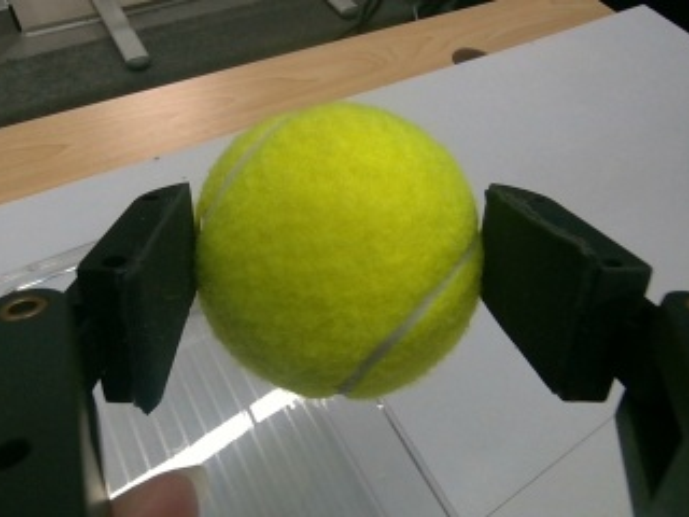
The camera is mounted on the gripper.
Out of the spot at (65,89) and the spot at (491,158), which is closer in?
[A] the spot at (491,158)
[B] the spot at (65,89)
Answer: A
Which has the larger distance to the camera, the spot at (177,403) or the spot at (670,248)?
[A] the spot at (670,248)
[B] the spot at (177,403)
Answer: A
Between the spot at (29,115) and the spot at (491,158), what's the distance?
[A] 1305 mm
[B] 601 mm
[C] 277 mm
Answer: A
Camera-to-spot at (638,235) range?
[A] 82 mm
[B] 370 mm
[C] 175 mm
Answer: B
How far is the spot at (530,80) from me, looking through this camera?
[A] 755 mm
[B] 457 mm
Answer: B
i need the depth for the spot at (29,115)
[A] 123 mm
[B] 1197 mm
[C] 560 mm
[D] 262 mm
Answer: B
